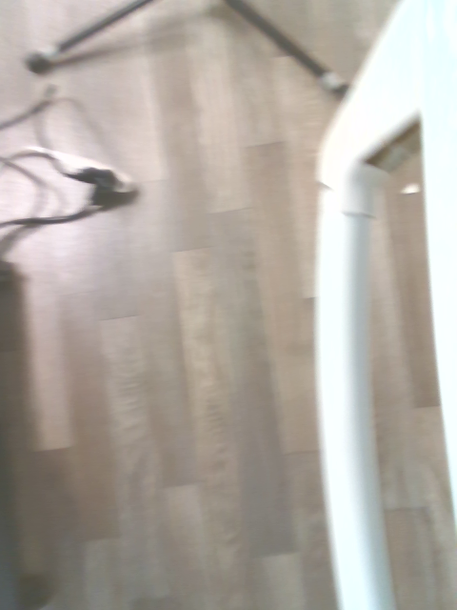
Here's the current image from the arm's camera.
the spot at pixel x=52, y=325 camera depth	99.7 centimeters.
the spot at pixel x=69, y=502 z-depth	97.7 centimeters.
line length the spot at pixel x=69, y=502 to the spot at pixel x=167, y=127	65.5 centimeters.
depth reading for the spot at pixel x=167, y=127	99.1 centimeters.
